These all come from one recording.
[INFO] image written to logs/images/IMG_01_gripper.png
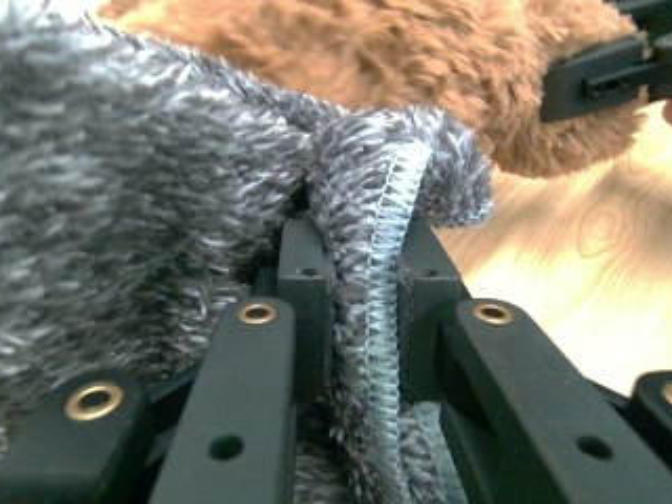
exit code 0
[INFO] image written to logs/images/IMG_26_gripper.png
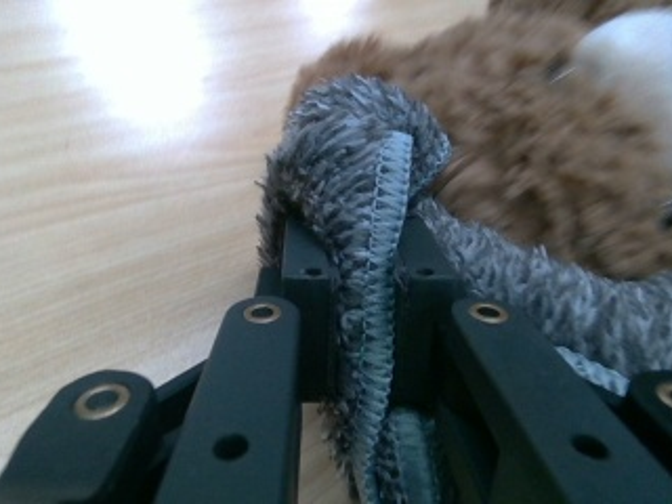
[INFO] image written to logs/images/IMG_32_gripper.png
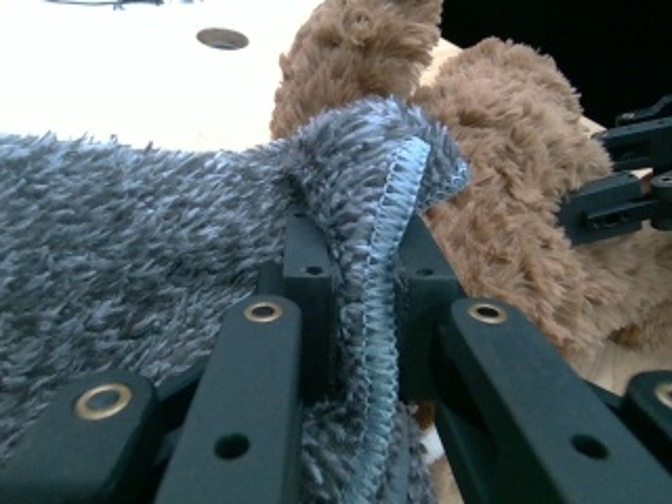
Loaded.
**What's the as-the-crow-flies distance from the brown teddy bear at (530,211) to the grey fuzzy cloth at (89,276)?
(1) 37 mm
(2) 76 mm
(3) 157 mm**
3

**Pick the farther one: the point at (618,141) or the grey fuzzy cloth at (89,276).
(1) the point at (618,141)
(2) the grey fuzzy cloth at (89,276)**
1

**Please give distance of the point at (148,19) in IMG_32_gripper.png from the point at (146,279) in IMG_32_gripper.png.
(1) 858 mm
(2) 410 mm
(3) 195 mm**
2

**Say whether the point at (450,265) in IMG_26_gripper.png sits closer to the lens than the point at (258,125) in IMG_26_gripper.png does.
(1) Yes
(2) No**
1

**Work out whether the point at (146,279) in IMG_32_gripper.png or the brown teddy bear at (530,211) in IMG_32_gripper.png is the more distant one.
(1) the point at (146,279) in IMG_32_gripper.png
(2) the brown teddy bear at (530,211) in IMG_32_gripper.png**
2

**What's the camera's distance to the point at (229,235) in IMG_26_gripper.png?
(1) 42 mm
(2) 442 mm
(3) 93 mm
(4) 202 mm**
4

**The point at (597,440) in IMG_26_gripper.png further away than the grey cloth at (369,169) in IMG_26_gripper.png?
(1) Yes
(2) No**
2

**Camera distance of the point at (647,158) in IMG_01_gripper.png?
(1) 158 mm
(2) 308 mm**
2

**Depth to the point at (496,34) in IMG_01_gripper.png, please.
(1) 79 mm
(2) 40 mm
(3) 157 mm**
3

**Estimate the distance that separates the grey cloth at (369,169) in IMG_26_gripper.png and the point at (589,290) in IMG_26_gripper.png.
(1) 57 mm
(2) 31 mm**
1

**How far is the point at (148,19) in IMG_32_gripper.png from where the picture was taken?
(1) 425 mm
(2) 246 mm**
1

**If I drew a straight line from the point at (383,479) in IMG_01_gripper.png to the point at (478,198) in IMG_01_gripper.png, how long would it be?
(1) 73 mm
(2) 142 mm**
1

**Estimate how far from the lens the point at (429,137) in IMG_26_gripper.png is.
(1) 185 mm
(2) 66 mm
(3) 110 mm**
3

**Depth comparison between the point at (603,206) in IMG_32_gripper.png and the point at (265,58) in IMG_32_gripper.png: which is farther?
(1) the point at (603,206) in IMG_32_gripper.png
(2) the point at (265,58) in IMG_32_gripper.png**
2

